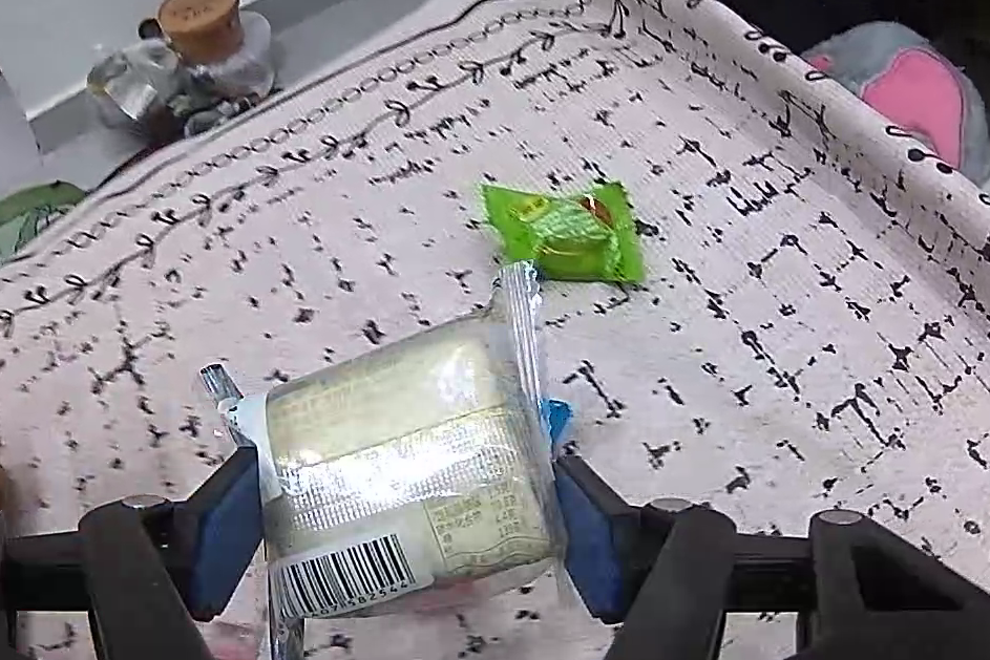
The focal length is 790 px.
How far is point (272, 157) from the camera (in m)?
0.380
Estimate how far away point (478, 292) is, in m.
0.300
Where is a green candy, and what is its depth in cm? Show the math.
Location: (584, 237)
Opposite edges: (562, 196), (564, 279)
Apparent size = √((564 − 562)² + (279 − 196)²) = 83 px
Actual size ≈ 3.1 cm
Distance = focal length × actual size / apparent size = 790 × 3.1 / 83 = 29.5 cm
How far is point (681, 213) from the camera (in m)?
0.302
